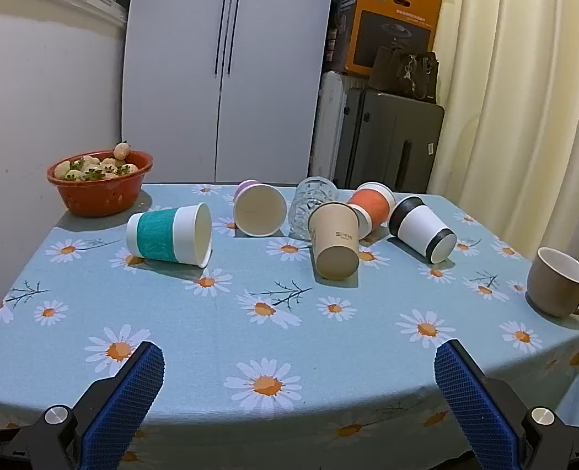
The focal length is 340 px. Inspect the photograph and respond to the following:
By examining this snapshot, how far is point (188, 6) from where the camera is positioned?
133.0 centimetres

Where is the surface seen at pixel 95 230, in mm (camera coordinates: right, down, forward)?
(-285, -9, 442)

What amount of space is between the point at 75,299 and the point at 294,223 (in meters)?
0.309

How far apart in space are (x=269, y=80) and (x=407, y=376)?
5.303 feet

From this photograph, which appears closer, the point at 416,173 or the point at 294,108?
the point at 416,173

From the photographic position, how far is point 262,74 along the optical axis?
5.158ft

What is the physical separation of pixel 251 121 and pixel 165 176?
20.99 inches

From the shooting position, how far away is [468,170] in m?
1.220

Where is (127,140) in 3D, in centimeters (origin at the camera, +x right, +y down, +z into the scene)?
(-83.4, -49.2, 156.3)

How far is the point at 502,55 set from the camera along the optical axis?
96.4cm

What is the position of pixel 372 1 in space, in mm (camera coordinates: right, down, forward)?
(358, -1052, 1231)

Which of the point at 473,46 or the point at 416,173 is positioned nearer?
the point at 473,46

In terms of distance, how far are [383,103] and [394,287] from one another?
3.487 ft

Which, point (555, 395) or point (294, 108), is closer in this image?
point (555, 395)

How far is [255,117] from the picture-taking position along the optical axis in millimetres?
1669

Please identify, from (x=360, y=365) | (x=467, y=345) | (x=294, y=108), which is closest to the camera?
(x=360, y=365)

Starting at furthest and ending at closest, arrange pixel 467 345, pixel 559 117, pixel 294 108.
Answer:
pixel 294 108 > pixel 559 117 > pixel 467 345

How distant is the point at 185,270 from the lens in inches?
15.17

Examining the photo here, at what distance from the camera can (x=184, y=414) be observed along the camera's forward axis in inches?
8.54

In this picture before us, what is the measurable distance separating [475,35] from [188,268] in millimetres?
1407

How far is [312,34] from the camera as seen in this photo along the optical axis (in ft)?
4.994

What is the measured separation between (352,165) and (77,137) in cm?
114.6

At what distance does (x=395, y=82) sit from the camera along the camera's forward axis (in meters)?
1.271
